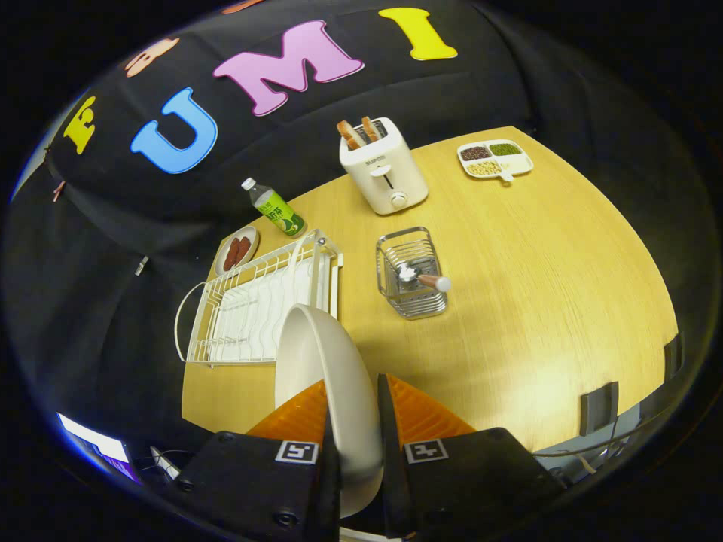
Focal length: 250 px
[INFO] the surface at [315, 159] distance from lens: 26.7 inches.
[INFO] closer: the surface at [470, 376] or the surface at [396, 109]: The surface at [470, 376].
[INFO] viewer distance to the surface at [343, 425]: 3.1 inches.
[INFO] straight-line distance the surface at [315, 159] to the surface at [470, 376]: 29.2 inches.
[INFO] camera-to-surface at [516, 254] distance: 12.5 inches.
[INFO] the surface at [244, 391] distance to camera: 16.6 inches.
